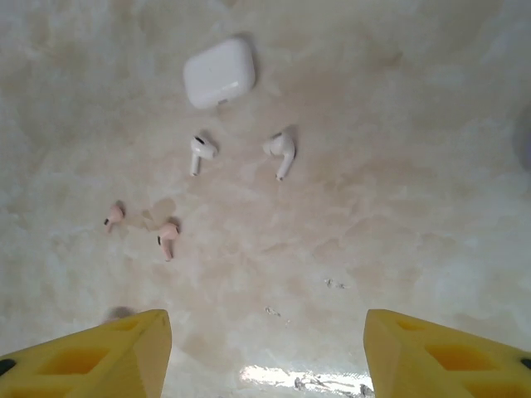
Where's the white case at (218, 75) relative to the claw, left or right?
left
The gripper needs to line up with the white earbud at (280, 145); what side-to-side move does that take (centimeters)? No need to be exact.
1 cm to the right
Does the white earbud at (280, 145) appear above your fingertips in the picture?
yes
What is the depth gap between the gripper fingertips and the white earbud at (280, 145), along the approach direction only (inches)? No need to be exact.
approx. 6 in
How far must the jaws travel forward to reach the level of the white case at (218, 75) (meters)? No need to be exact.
approx. 0.19 m
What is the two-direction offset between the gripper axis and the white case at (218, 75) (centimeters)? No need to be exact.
4 cm to the left, 5 cm up
